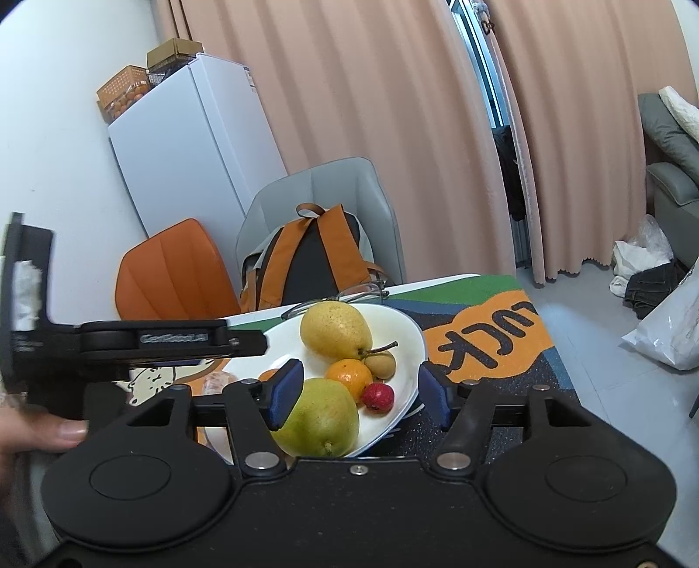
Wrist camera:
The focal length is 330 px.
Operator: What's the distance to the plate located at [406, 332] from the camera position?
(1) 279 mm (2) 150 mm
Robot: 1
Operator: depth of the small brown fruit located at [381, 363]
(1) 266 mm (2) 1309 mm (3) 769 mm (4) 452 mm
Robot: 1
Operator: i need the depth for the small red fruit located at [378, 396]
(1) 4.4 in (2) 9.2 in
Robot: 2
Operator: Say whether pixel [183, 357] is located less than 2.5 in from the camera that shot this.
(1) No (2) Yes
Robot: 1
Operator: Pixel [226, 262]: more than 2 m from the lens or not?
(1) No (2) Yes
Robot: 1
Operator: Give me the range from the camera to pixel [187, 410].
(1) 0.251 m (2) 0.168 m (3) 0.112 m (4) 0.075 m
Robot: 4
